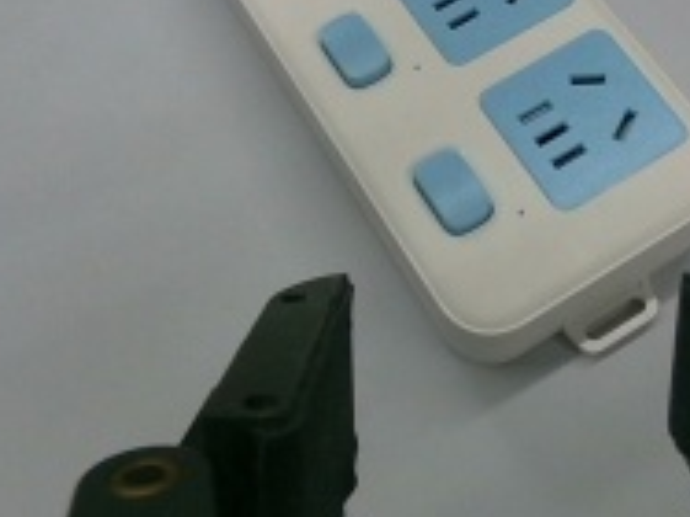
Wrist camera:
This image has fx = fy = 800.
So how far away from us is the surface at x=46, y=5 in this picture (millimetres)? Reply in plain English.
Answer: It's roughly 244mm from the lens.
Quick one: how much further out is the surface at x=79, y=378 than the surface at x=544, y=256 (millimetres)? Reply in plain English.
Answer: 40mm farther.
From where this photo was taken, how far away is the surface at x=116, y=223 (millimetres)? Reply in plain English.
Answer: Roughly 214mm from the viewpoint.
